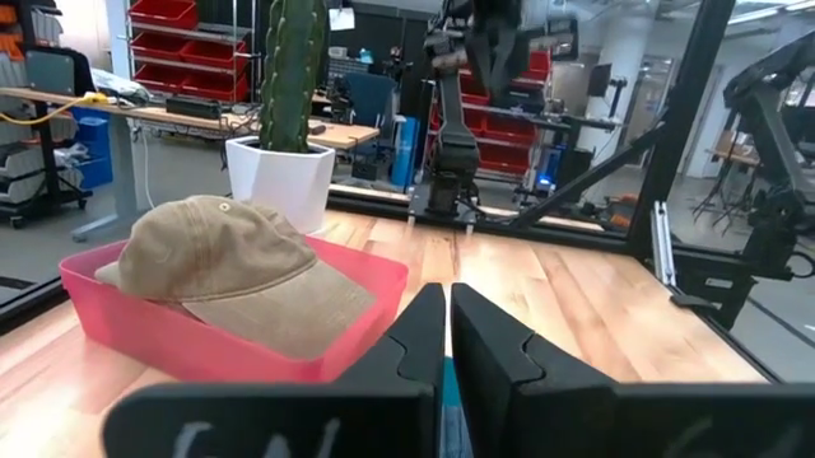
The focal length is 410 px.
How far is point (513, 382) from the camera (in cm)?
6.0
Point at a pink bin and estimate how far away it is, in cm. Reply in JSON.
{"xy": [141, 333], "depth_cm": 32.5}
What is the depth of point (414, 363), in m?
0.07
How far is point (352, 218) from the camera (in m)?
0.76
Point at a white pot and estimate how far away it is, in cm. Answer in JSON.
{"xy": [282, 181], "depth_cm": 53.2}
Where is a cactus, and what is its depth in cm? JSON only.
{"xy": [290, 76], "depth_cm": 51.8}
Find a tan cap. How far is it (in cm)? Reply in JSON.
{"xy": [231, 260], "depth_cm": 32.4}
